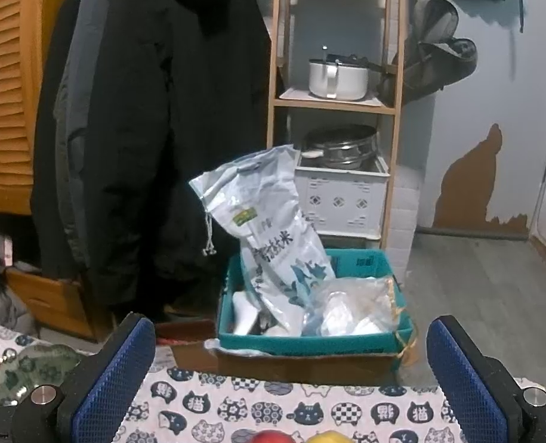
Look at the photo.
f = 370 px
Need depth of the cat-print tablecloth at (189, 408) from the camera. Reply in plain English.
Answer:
The depth is 447 mm.
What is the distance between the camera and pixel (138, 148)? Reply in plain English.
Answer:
639 mm or so.
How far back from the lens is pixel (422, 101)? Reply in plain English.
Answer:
Pixel (422, 101) sits about 1026 mm away.
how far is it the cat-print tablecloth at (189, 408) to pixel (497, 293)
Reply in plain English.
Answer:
approx 1305 mm
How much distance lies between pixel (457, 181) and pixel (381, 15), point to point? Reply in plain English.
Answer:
I get 964 mm.
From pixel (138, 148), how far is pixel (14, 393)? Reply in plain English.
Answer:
Approximately 486 mm.
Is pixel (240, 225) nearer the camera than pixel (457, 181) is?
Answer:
Yes
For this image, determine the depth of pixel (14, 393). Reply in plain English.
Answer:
433 mm, roughly.
